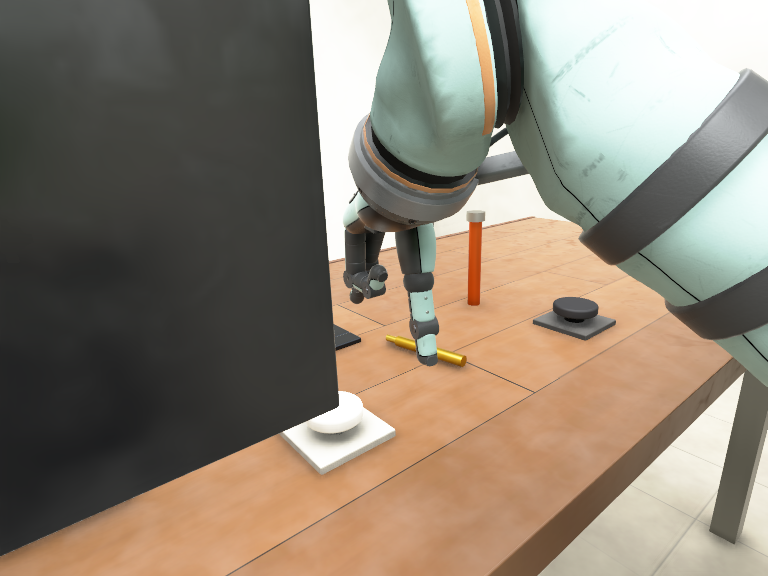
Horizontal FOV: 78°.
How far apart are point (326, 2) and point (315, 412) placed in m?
3.573

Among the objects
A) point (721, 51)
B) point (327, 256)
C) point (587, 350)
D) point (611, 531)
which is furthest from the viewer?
point (721, 51)

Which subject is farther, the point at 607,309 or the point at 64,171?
the point at 607,309

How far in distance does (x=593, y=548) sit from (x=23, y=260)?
4.896ft

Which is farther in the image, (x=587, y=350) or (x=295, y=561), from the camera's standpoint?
(x=587, y=350)

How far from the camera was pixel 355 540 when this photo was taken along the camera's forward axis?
14.23 inches

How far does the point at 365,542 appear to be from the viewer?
0.359 meters

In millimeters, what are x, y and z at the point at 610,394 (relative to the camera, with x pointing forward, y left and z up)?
(545, -261, -123)

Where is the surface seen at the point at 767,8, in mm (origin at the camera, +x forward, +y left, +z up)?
(2190, -1778, 1296)

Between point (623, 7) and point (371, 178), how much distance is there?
0.112m

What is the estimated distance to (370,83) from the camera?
138.43 inches

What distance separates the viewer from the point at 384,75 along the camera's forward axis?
0.185 meters

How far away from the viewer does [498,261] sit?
1113mm

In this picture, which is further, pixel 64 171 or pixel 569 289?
pixel 569 289

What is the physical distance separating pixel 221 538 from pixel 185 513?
47 mm

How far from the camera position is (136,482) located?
0.159m

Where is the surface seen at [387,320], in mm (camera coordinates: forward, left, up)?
(786, -6, -54)

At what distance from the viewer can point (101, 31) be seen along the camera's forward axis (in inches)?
4.96

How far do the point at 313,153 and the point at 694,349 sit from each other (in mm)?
665

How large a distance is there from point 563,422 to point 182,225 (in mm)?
458

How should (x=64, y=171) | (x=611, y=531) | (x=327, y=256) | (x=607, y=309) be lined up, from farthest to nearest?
(x=611, y=531) > (x=607, y=309) > (x=327, y=256) > (x=64, y=171)

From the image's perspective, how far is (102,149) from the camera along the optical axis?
0.132 m

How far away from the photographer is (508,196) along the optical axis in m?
3.539
